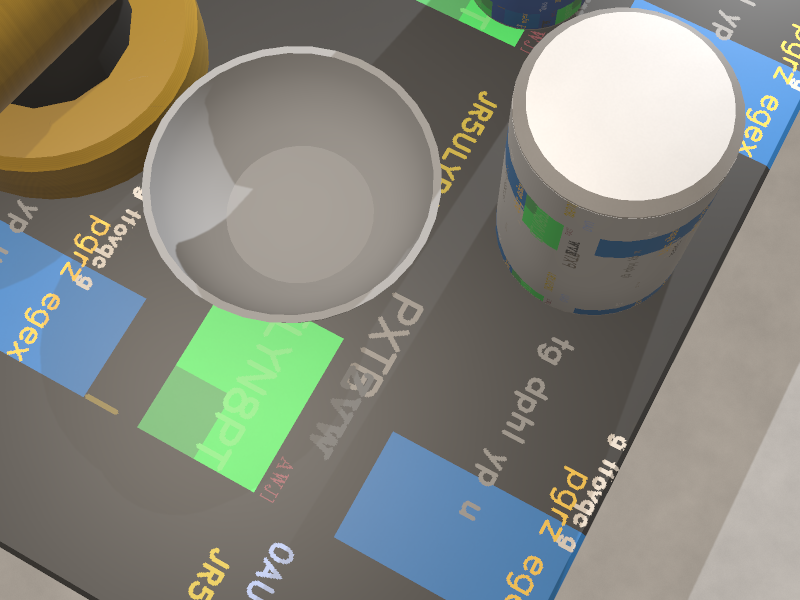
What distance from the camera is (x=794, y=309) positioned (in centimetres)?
121.2

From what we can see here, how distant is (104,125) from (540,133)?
180mm

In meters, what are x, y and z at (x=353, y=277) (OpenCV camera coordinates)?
(-0.018, -0.009, 0.490)

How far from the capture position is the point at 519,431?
480mm

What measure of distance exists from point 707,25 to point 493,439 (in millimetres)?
199

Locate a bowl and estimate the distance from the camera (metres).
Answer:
(291, 184), 0.508 metres

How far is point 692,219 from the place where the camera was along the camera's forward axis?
0.414m

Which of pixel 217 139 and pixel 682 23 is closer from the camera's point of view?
pixel 682 23

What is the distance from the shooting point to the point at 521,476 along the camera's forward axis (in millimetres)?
474

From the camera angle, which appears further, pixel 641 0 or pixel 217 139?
pixel 641 0

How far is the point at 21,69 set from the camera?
42.3cm

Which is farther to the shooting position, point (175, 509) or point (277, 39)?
point (277, 39)

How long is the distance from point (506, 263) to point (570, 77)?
0.354 ft

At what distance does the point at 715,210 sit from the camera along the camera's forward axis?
1.659ft

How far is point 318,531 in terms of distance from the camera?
47.0cm

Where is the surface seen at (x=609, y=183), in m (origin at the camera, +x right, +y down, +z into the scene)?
(0.065, -0.036, 0.391)

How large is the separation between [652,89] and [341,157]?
0.152m

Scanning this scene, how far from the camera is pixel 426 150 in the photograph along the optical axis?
1.569 feet
